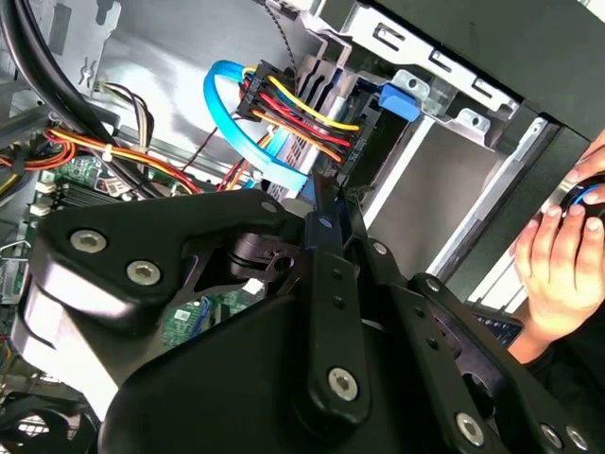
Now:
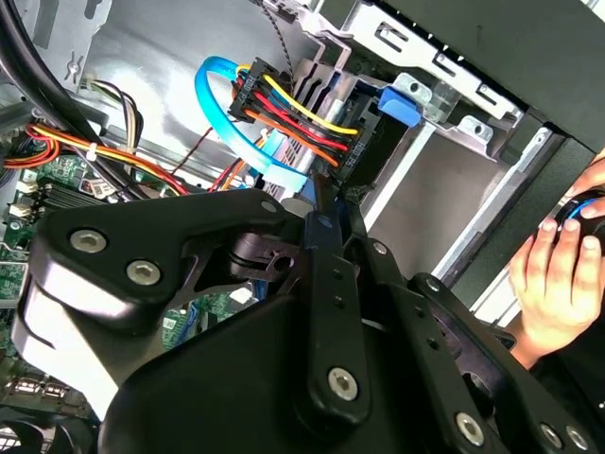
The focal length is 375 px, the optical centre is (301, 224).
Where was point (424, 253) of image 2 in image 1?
[428, 239]
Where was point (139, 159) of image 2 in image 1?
[151, 158]
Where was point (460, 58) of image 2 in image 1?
[455, 54]
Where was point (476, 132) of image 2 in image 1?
[474, 124]
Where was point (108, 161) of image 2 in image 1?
[122, 160]
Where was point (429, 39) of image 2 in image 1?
[424, 37]
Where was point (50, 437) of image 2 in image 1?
[75, 424]
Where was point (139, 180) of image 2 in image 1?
[151, 177]
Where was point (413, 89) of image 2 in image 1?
[411, 85]
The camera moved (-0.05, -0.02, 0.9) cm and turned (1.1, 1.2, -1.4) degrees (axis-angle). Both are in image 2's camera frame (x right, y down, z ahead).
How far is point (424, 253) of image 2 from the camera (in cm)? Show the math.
In image 1: (428, 239)
Lens distortion: small
With the camera's turn undone = (428, 239) rotated by (-1.1, -1.2, 1.4) degrees = (419, 249)
Shift in x = 419 − 424 = -5 px, too small to triangulate
Depth ≈ 22.2 cm
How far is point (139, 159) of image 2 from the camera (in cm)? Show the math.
In image 1: (151, 158)
Lens distortion: small
With the camera's turn undone = (151, 158) rotated by (-1.1, -1.2, 1.4) degrees = (144, 161)
Shift in x = 144 − 139 = 5 px, too small to triangulate
Depth ≈ 20.4 cm
